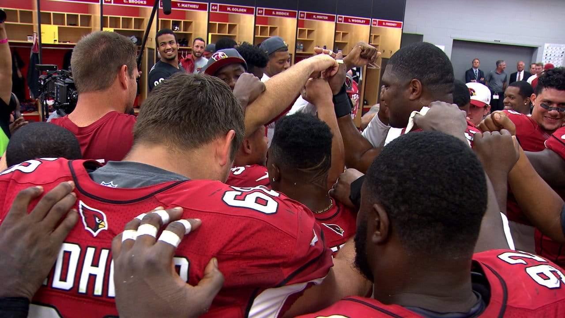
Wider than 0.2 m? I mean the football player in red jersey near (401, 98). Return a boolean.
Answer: true
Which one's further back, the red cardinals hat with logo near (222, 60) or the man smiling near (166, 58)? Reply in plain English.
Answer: The man smiling is further away.
